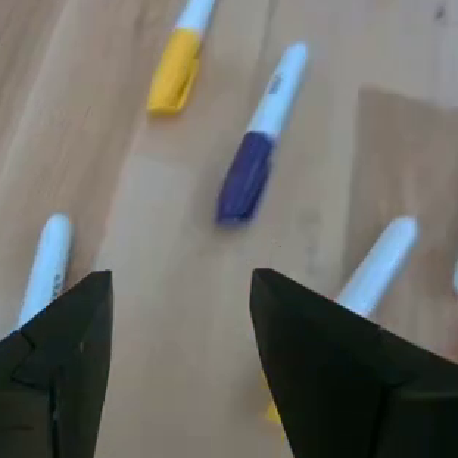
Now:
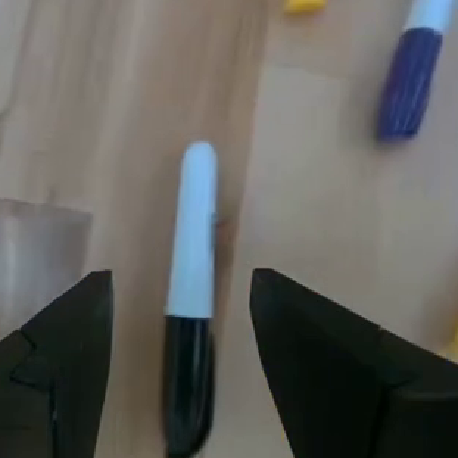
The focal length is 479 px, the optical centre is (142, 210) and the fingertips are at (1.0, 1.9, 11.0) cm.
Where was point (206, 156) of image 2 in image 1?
[61, 226]
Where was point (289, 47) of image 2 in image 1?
[151, 142]
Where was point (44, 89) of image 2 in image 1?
out of view
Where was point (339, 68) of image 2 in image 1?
[191, 161]
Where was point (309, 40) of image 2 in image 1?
[169, 136]
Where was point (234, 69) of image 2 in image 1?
[101, 156]
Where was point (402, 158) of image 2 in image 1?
[240, 240]
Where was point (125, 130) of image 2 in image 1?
[2, 200]
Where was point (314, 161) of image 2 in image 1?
[160, 238]
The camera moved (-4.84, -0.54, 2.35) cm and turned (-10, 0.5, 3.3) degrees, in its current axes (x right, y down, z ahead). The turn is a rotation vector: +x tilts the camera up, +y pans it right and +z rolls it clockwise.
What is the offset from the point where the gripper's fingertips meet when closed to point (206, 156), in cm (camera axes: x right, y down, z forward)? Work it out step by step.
Same point in image 1: (61, 226)
Lens distortion: small
Corrected for the turn = (61, 226) rotated by (10, -0.5, -3.3) degrees = (55, 147)
Shift in x = 55 − 206 = -151 px
Pixels from centre = 55 − 142 = -87 px
Depth = (focal length × move right − pixels from centre × move ahead) ÷ shift = (479 × (-4.84) − (-87) × 2.35) ÷ (-151) = (-2318.36 − (-204.45)) ÷ (-151) = -2113.91 ÷ (-151) = 14.0 cm
Right of the camera = (x − centre x) × depth ÷ focal length = (206 − 142) × 14.0 ÷ 479 = 1.9 cm
Down from the camera = (y − centre y) × depth ÷ focal length = (156 − 210) × 14.0 ÷ 479 = -1.6 cm
From the fingertips = (right, down, depth) − fingertips = (1.9, -1.6, 14.0) − (1.0, 1.9, 11.0) = (0.9, -3.5, 3.0) cm
Between the fingers? no
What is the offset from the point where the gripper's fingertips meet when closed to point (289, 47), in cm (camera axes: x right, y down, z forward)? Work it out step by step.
Same point in image 1: (151, 142)
Lens distortion: small
Corrected for the turn = (151, 142) rotated by (10, -0.5, -3.3) degrees = (141, 53)
Shift in x = 141 − 289 = -148 px
Pixels from centre = 141 − 142 = -1 px
Depth = (focal length × move right − pixels from centre × move ahead) ÷ shift = (479 × (-4.84) − (-1) × 2.35) ÷ (-148) = (-2318.36 − (-2.35)) ÷ (-148) = -2316.01 ÷ (-148) = 15.6 cm
Right of the camera = (x − centre x) × depth ÷ focal length = (289 − 142) × 15.6 ÷ 479 = 4.8 cm
Down from the camera = (y − centre y) × depth ÷ focal length = (47 − 210) × 15.6 ÷ 479 = -5.3 cm
From the fingertips = (right, down, depth) − fingertips = (4.8, -5.3, 15.6) − (1.0, 1.9, 11.0) = (3.8, -7.2, 4.6) cm
Between the fingers? no
